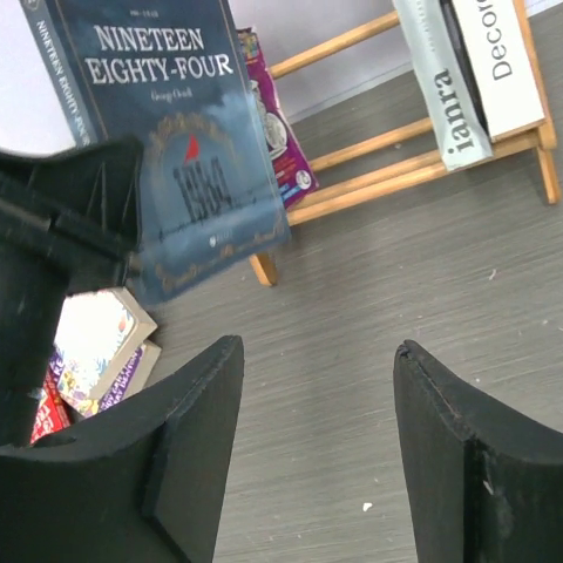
(1) How far the fingers are from the dark blue paperback?
Solution: about 25.6 cm
